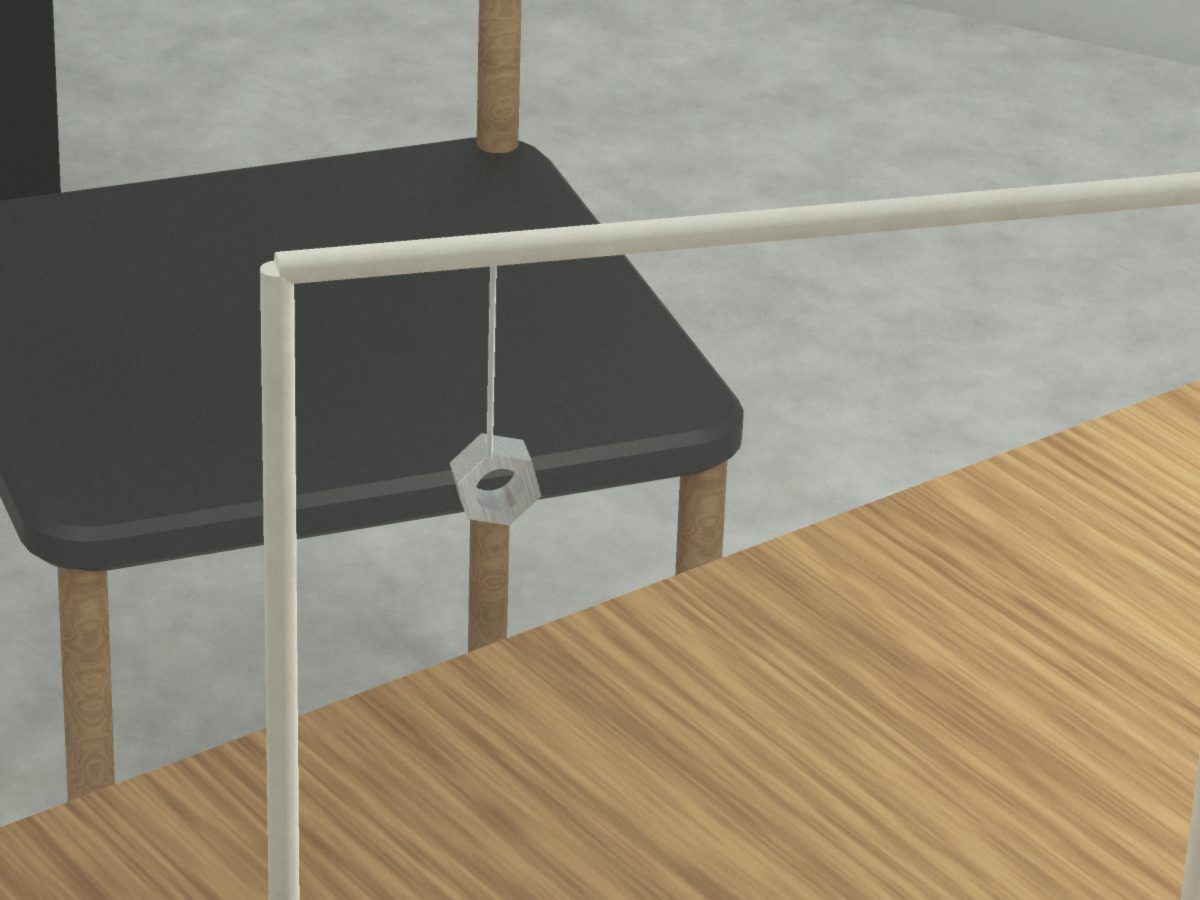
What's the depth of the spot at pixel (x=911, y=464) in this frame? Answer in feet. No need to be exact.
11 feet.
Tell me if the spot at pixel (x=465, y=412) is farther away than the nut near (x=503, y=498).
Yes.
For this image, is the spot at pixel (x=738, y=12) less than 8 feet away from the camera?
No.
